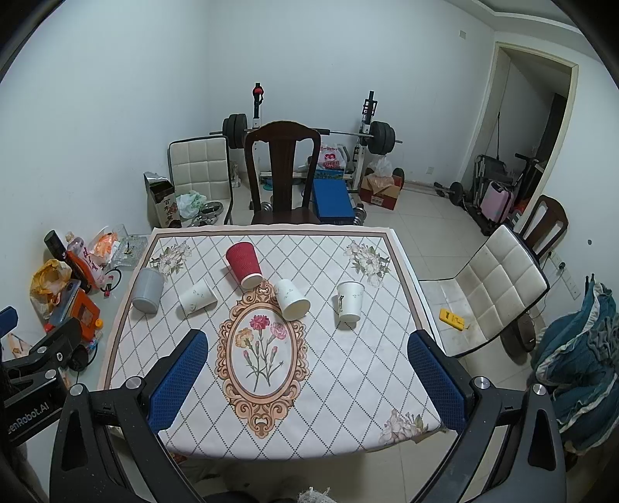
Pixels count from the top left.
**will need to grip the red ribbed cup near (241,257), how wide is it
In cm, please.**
About 7.1 centimeters, judging by the image.

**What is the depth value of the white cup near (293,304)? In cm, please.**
It's about 54.3 centimeters away.

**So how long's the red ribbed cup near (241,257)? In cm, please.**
It's 12.4 centimeters long.

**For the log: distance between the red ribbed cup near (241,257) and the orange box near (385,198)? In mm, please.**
1938 millimeters or so.

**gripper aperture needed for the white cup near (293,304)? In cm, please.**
Just about 5.8 centimeters.

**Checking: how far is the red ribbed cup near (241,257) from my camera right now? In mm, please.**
It's about 615 millimeters away.

